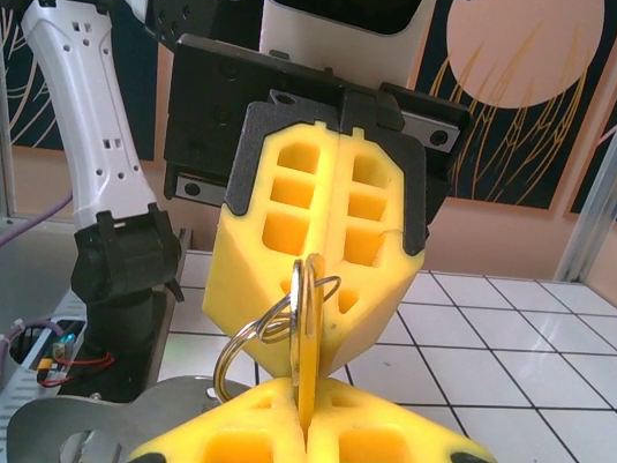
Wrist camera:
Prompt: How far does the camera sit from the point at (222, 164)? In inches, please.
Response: about 6.2 inches

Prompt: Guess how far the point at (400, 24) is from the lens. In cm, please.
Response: about 13.9 centimeters

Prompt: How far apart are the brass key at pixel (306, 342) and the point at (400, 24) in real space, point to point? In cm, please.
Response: about 10.6 centimeters

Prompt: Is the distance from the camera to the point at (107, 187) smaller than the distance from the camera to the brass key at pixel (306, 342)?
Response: no

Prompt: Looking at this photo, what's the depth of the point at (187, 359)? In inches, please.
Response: about 18.5 inches

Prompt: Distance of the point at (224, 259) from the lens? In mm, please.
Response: about 105 millimeters

